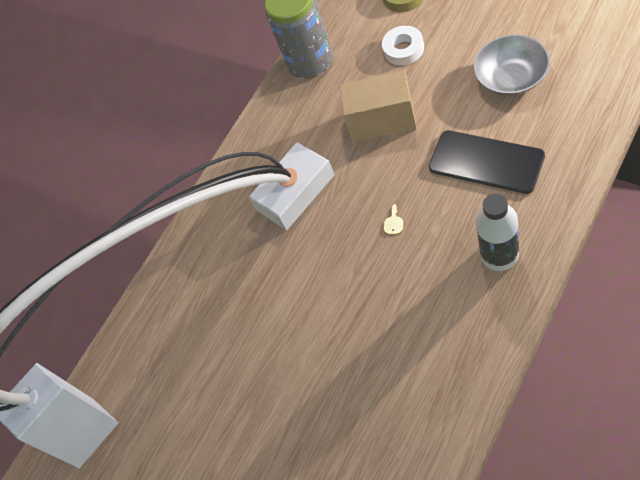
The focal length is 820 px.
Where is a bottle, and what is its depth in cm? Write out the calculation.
Pixel: (497, 233)
Endpoints: (477, 233), (517, 230)
Apparent size = sqrt((517 - 477)^2 + (233 - 230)^2) = 40 px
Physical size ≈ 4.9 cm
Distance from the camera = focal length * physical size / apparent size = 820 * 4.9 / 40 = 100.5 cm
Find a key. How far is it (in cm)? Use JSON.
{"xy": [393, 223], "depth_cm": 116.9}
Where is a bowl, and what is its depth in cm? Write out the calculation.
Pixel: (512, 64)
Endpoints: (474, 65), (549, 65)
Apparent size = 549 - 474 = 75 px
Physical size ≈ 10.9 cm
Distance from the camera = focal length * physical size / apparent size = 820 * 10.9 / 75 = 119.2 cm
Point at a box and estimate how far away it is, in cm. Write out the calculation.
Pixel: (377, 106)
Endpoints: (343, 113), (410, 99)
Apparent size = sqrt((410 - 343)^2 + (113 - 99)^2) = 68 px
Physical size ≈ 9.9 cm
Distance from the camera = focal length * physical size / apparent size = 820 * 9.9 / 68 = 119.4 cm
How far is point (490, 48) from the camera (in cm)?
124.7
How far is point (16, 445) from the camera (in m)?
2.190
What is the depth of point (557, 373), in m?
1.950
